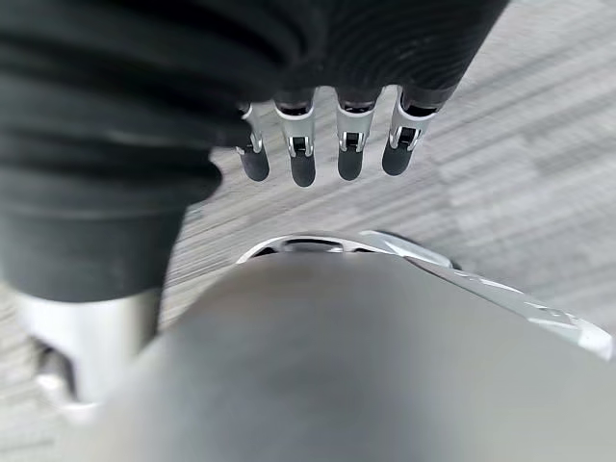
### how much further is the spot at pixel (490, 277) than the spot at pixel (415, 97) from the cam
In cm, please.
Approx. 44.4 centimeters

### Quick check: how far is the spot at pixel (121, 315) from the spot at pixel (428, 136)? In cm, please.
Approx. 63.2 centimeters

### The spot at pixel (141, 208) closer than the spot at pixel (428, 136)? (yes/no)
Yes

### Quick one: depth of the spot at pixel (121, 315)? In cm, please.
Approx. 6.7 centimeters

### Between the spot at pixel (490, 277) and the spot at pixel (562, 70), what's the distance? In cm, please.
Approx. 38.0 centimeters

